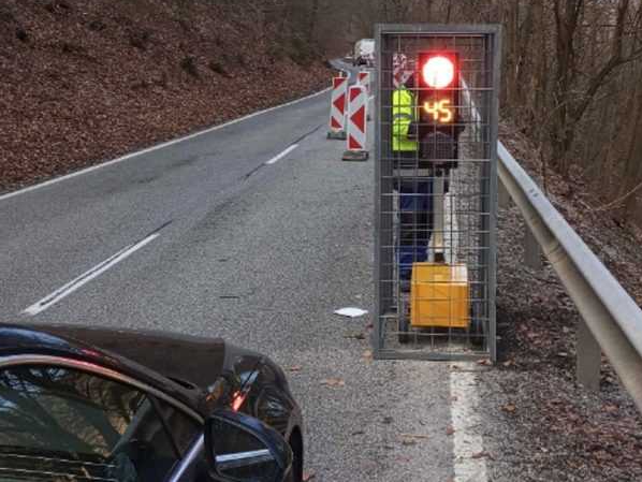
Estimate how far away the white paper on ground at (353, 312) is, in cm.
685.5
